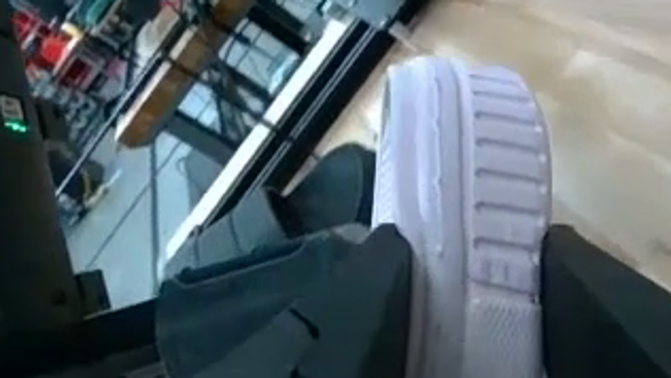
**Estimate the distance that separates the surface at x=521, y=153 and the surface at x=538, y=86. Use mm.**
324mm

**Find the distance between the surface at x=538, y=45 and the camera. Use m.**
0.432m

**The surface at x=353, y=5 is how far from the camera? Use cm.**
66.8cm

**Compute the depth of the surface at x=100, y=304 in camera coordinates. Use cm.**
18.4cm

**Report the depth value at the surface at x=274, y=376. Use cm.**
6.3cm

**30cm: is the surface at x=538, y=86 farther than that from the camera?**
yes

